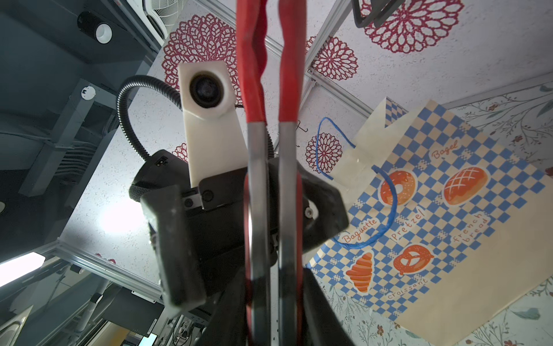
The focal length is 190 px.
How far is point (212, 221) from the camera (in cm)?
13.3
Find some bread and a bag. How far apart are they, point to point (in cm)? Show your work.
Bread: pixel (463, 185), depth: about 24.4 cm
Bag: pixel (467, 237), depth: about 26.2 cm
Offset across the image: about 7.1 cm
Depth offset = 26.2 - 24.4 = 1.8 cm
Straight-line distance = sqrt(offset across the image^2 + depth offset^2) = sqrt(7.1^2 + 1.8^2) = 7.3 cm
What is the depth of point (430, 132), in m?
0.233
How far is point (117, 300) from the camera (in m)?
0.812
